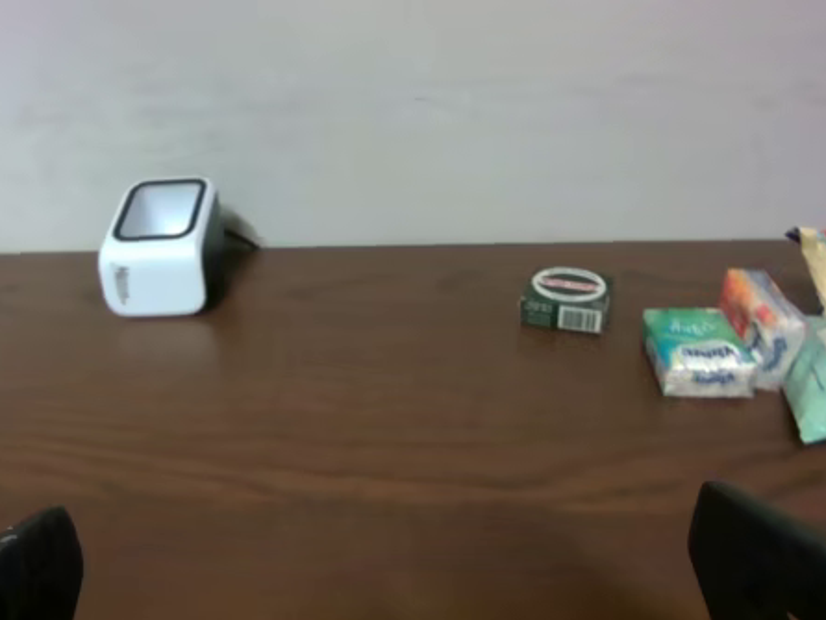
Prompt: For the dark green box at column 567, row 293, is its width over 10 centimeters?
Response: No

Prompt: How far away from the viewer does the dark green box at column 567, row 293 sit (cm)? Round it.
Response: Estimated at 46 centimeters.

